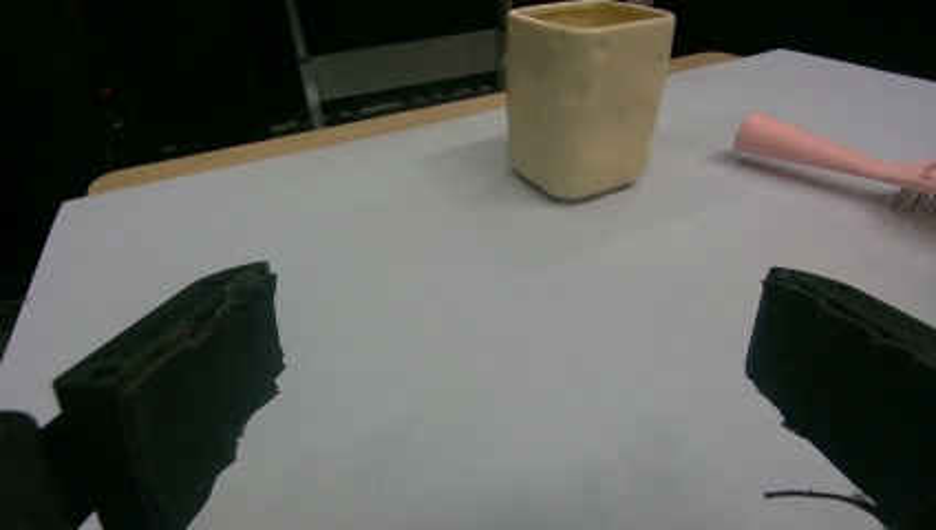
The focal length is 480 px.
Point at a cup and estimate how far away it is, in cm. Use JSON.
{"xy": [588, 98], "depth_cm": 28.1}
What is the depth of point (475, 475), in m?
0.177
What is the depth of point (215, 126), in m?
1.592
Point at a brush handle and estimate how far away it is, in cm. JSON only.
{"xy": [822, 151], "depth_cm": 32.6}
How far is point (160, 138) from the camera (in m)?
1.595
